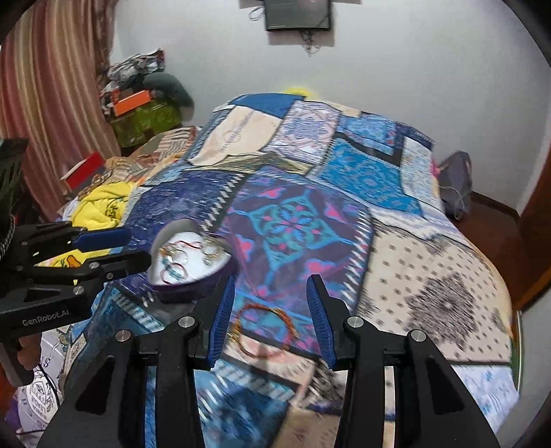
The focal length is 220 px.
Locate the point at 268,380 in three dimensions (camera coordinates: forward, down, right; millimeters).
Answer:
(161, 143, -5)

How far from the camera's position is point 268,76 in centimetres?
122.7

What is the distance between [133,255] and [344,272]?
0.698 feet

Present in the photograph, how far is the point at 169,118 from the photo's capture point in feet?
4.83

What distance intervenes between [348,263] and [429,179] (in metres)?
0.52

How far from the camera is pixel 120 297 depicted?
0.20 m

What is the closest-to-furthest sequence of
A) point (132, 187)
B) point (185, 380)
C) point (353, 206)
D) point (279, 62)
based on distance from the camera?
point (185, 380)
point (353, 206)
point (132, 187)
point (279, 62)

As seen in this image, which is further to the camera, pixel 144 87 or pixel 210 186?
pixel 144 87

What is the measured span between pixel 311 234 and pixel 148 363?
22.8 cm

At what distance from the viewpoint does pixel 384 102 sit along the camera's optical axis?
3.599 feet

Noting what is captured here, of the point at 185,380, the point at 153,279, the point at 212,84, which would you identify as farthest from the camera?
the point at 212,84

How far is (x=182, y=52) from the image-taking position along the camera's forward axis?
118.2 centimetres

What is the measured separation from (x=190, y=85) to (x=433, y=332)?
193.5 centimetres

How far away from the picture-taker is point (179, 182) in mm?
351

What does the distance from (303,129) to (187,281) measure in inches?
22.85

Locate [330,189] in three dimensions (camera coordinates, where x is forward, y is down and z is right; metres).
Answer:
(0.347, -0.056, 0.091)

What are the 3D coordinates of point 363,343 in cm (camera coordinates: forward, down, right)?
(6.3, 4.1, 3.1)

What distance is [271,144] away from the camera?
1.935ft

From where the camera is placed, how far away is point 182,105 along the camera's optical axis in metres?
1.48

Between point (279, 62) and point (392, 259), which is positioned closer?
point (392, 259)

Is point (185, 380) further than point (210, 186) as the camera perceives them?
No

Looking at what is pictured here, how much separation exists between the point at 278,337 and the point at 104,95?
2.06m

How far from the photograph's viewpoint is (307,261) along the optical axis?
245 millimetres
